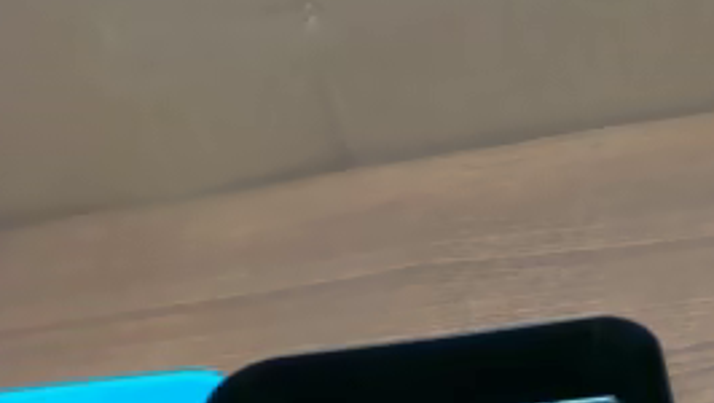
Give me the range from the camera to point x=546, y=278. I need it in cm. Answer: roughly 46.2 centimeters
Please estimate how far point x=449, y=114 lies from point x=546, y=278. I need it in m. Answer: roughly 0.195 meters
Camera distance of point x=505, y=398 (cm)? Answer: roughly 36.7 centimeters
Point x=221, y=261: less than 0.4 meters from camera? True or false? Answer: false
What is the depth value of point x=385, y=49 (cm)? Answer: roughly 60.6 centimeters
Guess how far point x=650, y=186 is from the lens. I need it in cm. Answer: roughly 52.0 centimeters
